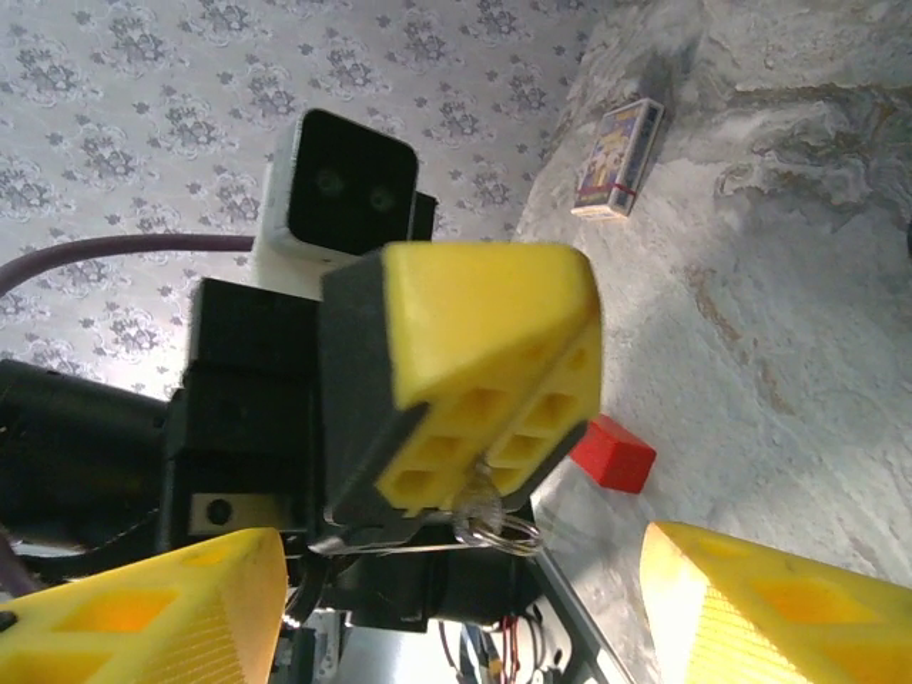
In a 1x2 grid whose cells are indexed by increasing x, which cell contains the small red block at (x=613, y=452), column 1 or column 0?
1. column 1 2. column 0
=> 1
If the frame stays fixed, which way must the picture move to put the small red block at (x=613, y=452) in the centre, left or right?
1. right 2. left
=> 2
